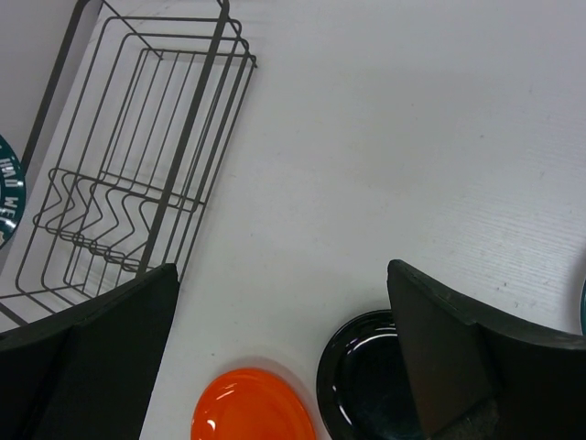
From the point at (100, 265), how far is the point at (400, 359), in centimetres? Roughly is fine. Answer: 43cm
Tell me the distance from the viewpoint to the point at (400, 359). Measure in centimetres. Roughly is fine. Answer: I'd say 33cm.
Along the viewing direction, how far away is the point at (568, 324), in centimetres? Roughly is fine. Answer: I'd say 29cm.
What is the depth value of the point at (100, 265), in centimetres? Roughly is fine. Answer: 52cm or so.
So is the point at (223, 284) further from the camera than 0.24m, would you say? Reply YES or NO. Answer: YES.
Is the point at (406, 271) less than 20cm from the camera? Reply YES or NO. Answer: YES.
